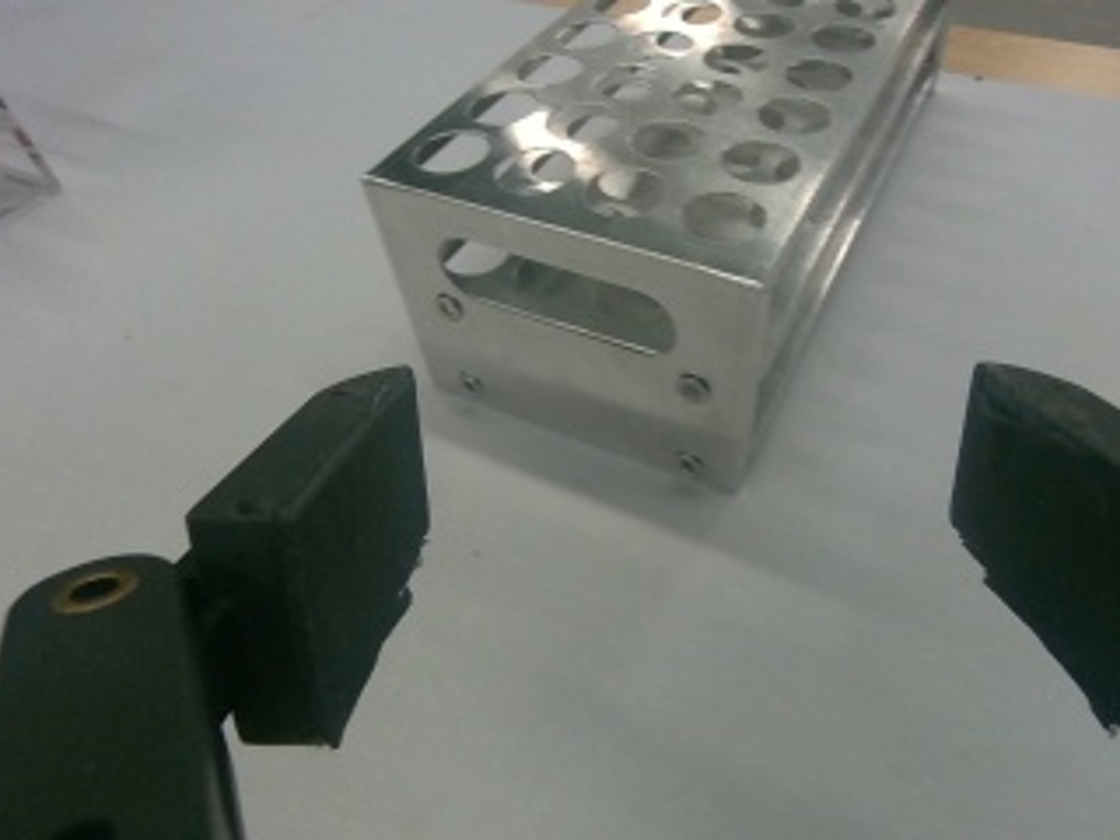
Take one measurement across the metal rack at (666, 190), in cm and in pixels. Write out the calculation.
Real span ≈ 12.5 cm
Edge pixels: (471, 89), (841, 265)
Apparent span = sqrt((841 - 471)^2 + (265 - 89)^2) = 410 px
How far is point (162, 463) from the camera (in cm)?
22.1
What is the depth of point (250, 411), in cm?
23.3
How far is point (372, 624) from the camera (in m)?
0.08
